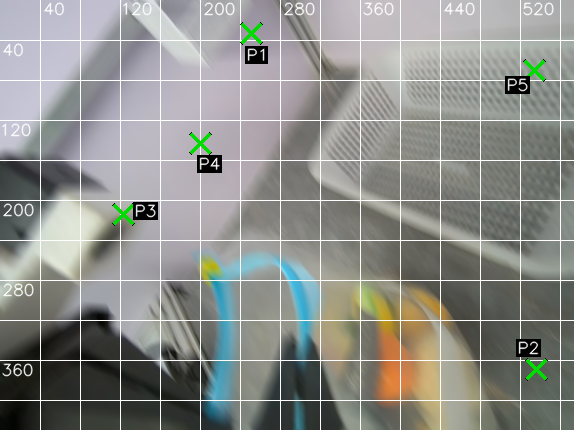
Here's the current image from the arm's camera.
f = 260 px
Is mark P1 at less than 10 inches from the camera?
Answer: No
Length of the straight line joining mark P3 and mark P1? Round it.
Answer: About 25 inches
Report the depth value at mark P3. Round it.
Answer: About 4 inches
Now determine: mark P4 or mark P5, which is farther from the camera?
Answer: Mark P4
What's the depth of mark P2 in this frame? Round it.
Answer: About 11 inches
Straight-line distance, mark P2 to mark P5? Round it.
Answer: About 13 inches
